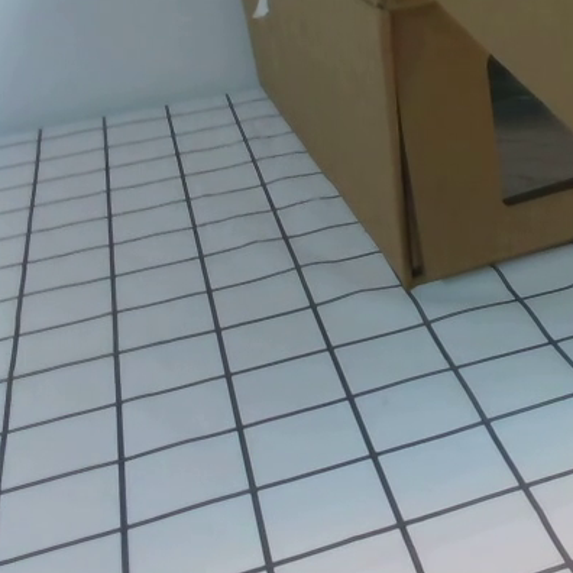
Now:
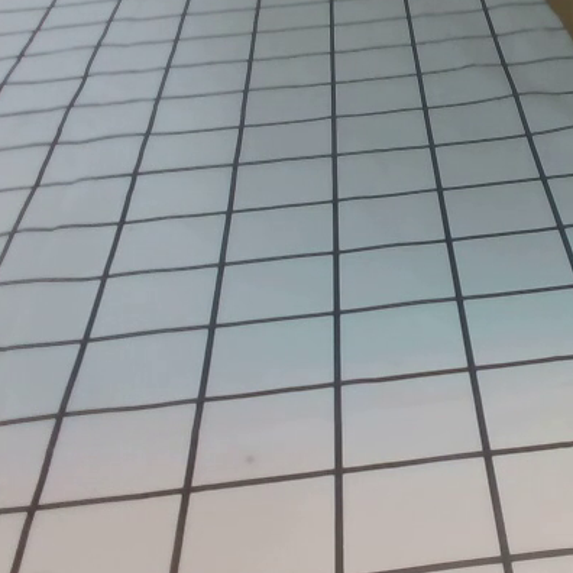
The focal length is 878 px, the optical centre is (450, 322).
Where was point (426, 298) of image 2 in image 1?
[219, 496]
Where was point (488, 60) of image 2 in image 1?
[269, 235]
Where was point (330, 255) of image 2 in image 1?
[114, 464]
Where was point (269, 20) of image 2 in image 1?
[44, 218]
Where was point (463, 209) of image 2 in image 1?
[253, 391]
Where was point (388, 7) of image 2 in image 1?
[167, 192]
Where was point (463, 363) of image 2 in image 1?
[261, 562]
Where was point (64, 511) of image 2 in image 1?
out of view
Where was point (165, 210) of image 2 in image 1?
out of view
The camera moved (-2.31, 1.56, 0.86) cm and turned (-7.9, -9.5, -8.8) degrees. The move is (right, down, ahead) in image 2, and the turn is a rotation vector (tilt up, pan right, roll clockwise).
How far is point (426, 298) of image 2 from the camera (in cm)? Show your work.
Match in image 1: (219, 496)
Lens distortion: small
Corrected for the turn = (219, 496) rotated by (7.9, 9.5, 8.8) degrees = (358, 345)
Shift in x = 358 - 426 = -68 px
Pixels from centre = 358 - 450 = -92 px
Depth = (focal length * move right - pixels from centre * move ahead) / shift = (878 * (-2.31) - (-92) * 0.86) / (-68) = (-2028.18 - (-79.12)) / (-68) = -1949.06 / (-68) = 28.7 cm
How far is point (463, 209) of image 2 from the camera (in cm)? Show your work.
Match in image 1: (253, 391)
Lens distortion: small
Corrected for the turn = (253, 391) rotated by (7.9, 9.5, 8.8) degrees = (403, 251)
Shift in x = 403 - 463 = -60 px
Pixels from centre = 403 - 450 = -47 px
Depth = (focal length * move right - pixels from centre * move ahead) / shift = (878 * (-2.31) - (-47) * 0.86) / (-60) = (-2028.18 - (-40.42)) / (-60) = -1987.76 / (-60) = 33.1 cm
